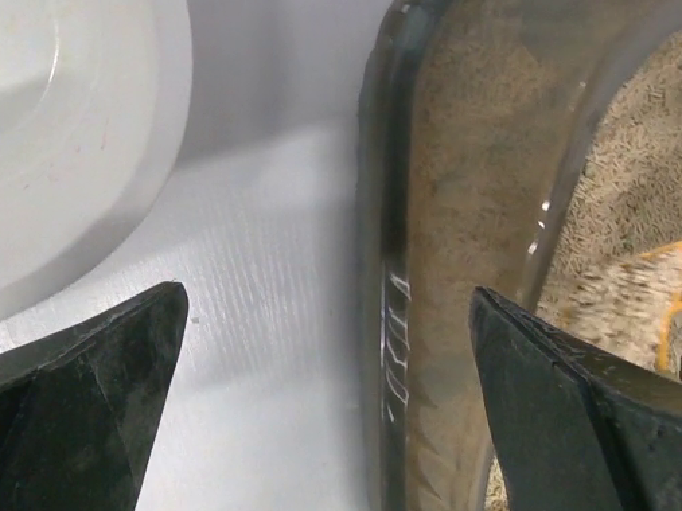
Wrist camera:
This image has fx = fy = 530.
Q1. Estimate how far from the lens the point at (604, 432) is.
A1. 8 cm.

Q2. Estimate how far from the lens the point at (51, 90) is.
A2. 17 cm.

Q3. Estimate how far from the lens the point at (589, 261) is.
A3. 27 cm.

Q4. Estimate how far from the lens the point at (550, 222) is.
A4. 14 cm.

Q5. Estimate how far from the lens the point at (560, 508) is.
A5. 9 cm.

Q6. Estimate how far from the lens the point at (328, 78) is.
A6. 21 cm.

